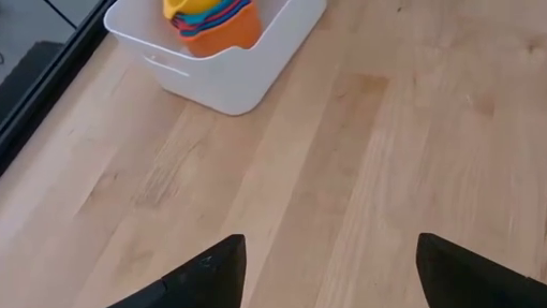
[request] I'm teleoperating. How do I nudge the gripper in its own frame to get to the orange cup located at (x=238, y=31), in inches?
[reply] 2.8 inches left, 3.5 inches up, 10.2 inches forward
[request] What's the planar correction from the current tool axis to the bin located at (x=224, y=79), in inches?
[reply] 3.0 inches left, 1.8 inches up
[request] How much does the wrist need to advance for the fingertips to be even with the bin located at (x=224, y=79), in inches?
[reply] 8.2 inches
